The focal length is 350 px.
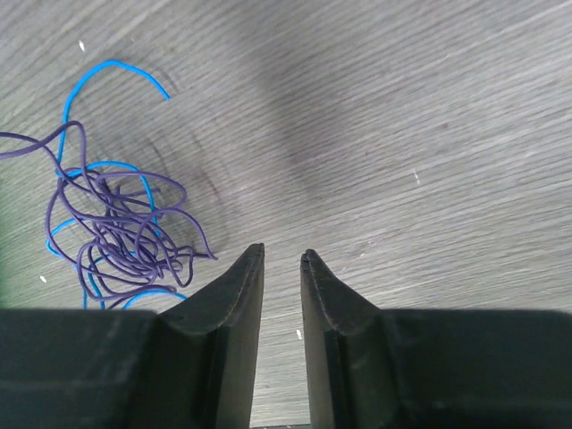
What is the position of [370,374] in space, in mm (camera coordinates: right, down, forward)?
(12, 23, 50)

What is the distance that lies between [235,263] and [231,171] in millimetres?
64

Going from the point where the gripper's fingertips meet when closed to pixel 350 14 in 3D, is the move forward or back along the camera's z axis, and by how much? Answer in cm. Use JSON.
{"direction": "back", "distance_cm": 2.0}

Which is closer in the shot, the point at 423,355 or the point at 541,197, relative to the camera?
the point at 423,355

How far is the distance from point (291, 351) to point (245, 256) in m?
0.128

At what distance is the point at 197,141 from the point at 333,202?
0.072 meters

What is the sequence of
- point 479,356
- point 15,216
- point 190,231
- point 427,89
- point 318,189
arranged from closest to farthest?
point 479,356 < point 427,89 < point 318,189 < point 190,231 < point 15,216

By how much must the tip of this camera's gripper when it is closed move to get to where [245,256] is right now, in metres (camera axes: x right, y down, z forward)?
(-0.013, -0.002, -0.019)

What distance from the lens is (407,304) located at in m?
0.193

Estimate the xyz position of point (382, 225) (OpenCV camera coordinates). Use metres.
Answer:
(0.046, 0.006, 0.171)

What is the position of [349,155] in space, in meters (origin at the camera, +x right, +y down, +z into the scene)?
(0.028, -0.026, 0.157)

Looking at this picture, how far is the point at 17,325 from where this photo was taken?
1.33 inches

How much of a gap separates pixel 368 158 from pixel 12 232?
231 mm

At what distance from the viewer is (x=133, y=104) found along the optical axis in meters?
0.165

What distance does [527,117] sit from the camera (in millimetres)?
134

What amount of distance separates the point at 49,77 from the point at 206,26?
86 mm

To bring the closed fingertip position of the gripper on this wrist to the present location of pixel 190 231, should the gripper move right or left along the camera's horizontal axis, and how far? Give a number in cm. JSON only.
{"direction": "left", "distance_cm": 5.2}

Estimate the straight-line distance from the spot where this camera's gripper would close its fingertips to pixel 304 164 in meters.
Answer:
0.044

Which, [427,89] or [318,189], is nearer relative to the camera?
[427,89]

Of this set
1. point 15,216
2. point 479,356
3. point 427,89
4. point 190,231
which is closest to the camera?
point 479,356

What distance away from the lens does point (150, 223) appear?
19.0cm

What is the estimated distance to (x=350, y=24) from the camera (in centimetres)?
13.1

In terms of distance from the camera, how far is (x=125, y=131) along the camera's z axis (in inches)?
6.80

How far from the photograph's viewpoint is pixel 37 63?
16.3cm

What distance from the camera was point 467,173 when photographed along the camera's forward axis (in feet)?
0.492

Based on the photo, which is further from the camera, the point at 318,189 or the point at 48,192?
the point at 48,192

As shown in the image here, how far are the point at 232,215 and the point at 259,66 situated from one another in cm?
7.7
